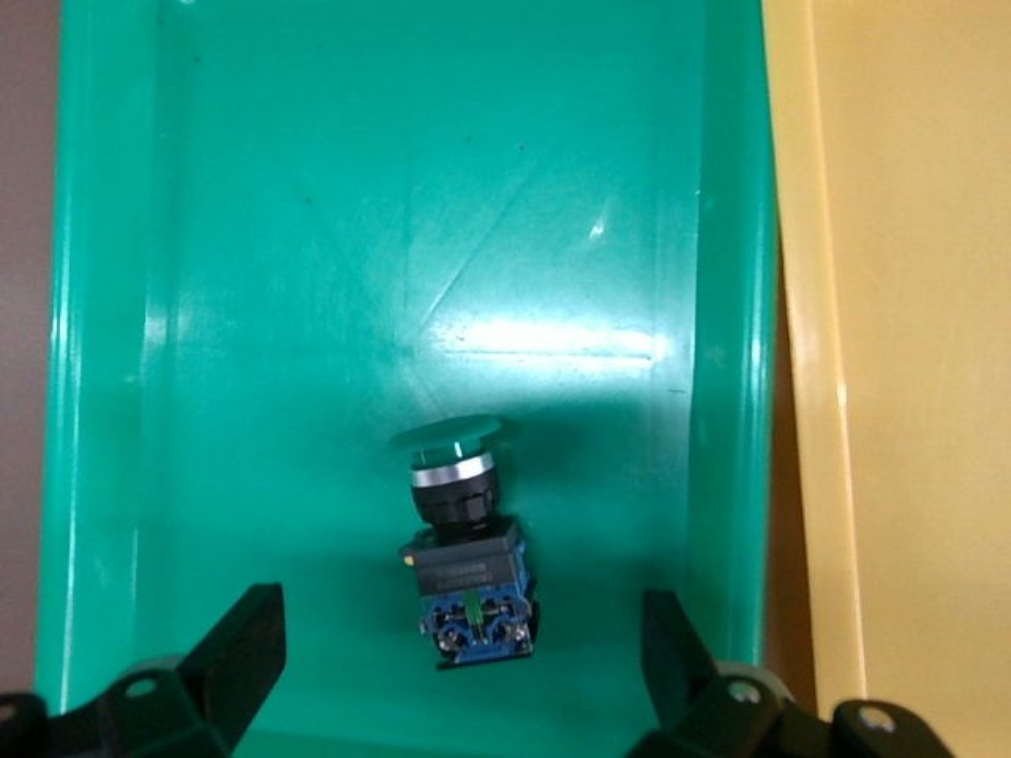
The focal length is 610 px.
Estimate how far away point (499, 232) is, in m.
0.226
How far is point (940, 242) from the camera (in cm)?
20.6
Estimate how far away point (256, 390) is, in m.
0.236
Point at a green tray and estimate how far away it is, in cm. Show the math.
Pixel: (353, 221)
Edges: (52, 375), (770, 379)
Span in pixels = sqrt((770 - 52)^2 + (379 - 375)^2) = 718 px
Actual span ≈ 25.0 cm
Depth = focal length * actual span / span in pixels = 610 * 25.0 / 718 = 21.2 cm
